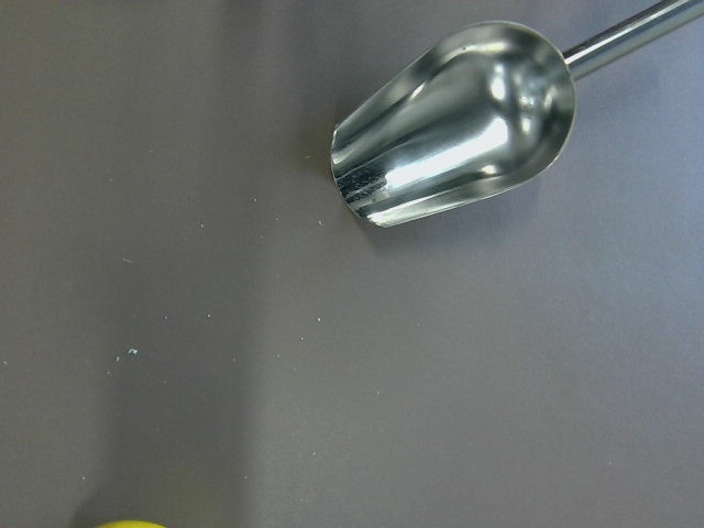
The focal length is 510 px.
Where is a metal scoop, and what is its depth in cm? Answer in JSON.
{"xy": [462, 121], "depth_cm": 31.1}
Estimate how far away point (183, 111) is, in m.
0.33
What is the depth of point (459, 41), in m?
0.30
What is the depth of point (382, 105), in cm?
30.8
